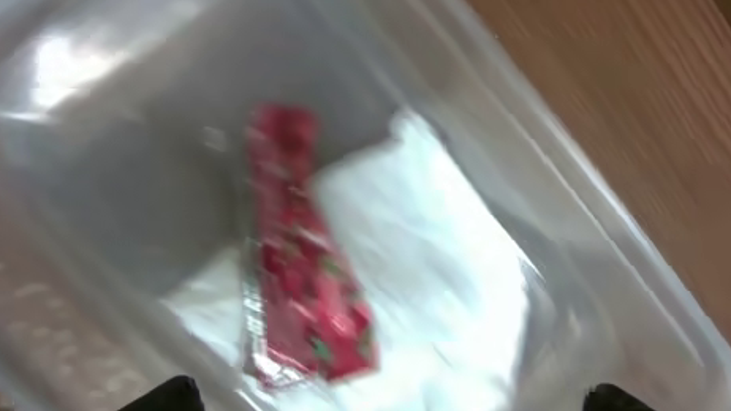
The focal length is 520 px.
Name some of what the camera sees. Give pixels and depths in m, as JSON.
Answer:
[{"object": "crumpled white napkin", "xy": [418, 277], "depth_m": 0.247}, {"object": "red wrapper", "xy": [303, 261], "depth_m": 0.241}]

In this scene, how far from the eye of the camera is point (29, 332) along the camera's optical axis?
25.7 centimetres

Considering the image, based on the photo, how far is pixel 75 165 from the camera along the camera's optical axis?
0.252 meters

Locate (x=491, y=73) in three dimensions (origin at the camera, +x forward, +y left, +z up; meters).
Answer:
(0.274, -0.068, 0.071)

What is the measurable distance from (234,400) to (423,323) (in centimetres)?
10.6

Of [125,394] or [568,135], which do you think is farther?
[568,135]

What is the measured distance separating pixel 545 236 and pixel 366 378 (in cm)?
12.1

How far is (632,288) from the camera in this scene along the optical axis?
28.7 centimetres

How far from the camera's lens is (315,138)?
262 mm

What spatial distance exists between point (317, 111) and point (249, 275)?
88mm

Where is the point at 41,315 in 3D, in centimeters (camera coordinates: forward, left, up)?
(25.7, 15.8, -5.4)

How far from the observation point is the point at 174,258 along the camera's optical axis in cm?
25.7

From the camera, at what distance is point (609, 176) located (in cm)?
28.7

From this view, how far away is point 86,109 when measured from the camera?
0.252 metres

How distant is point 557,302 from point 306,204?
0.487 ft

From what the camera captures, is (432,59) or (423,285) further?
(432,59)

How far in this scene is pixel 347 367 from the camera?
0.244m
